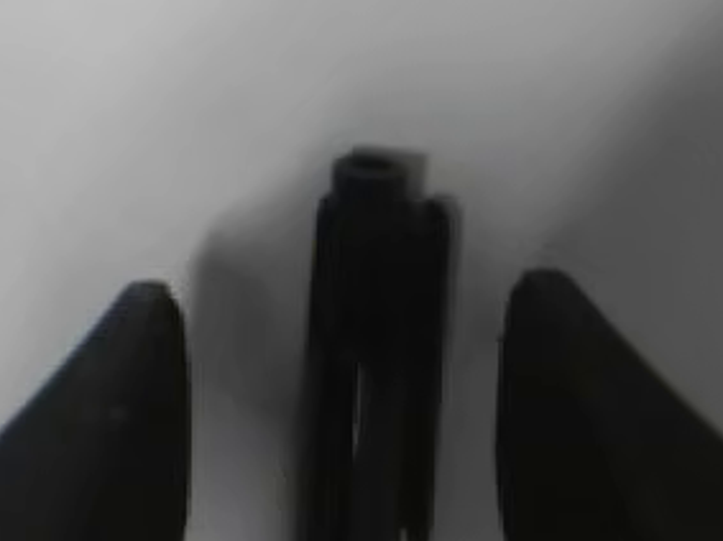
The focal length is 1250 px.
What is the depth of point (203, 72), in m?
0.121
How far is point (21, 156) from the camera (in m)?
0.124
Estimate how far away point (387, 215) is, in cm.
11.5
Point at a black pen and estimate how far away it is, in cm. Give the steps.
Pixel: (366, 440)
Opposite edges: (297, 455), (434, 467)
Apparent size = √((434 − 297)² + (467 − 455)²) = 138 px
Real size ≈ 1.4 cm
Depth = focal length × real size ÷ apparent size = 1250 × 1.4 ÷ 138 = 12.7 cm
